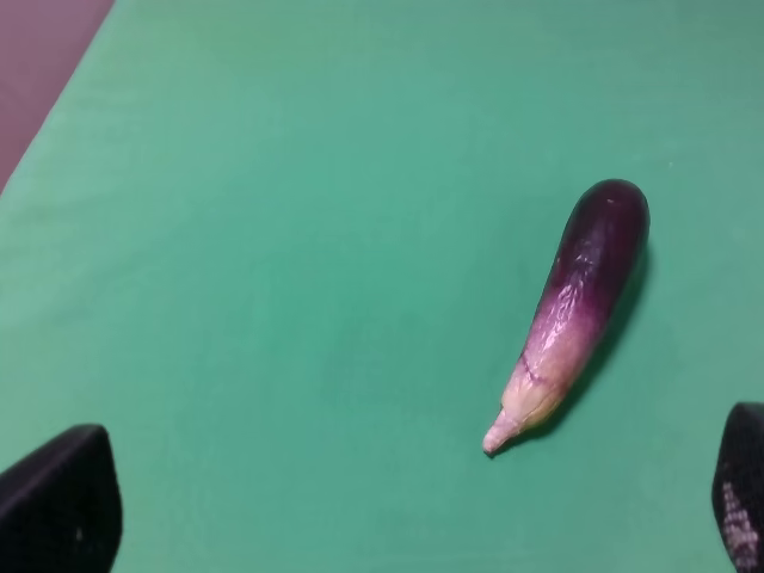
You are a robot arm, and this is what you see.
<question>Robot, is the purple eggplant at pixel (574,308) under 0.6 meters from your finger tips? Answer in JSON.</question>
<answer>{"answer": true}</answer>
